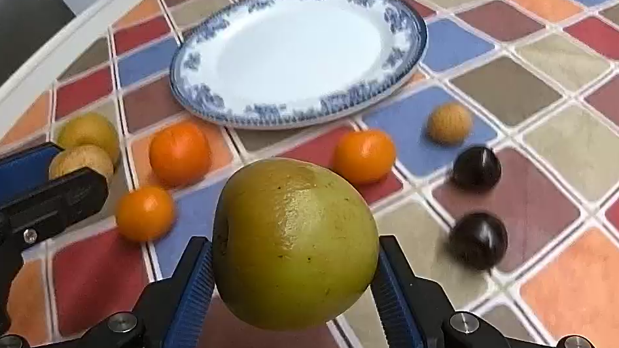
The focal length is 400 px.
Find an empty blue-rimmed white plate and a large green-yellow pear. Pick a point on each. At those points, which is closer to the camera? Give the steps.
Empty blue-rimmed white plate: at (192, 70), depth ≈ 33.1 cm
Large green-yellow pear: at (296, 243), depth ≈ 8.9 cm
Comparison: 8.9 < 33.1
Closer: large green-yellow pear
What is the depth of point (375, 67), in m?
0.293
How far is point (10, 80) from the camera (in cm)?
43.4
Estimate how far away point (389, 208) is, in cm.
21.3
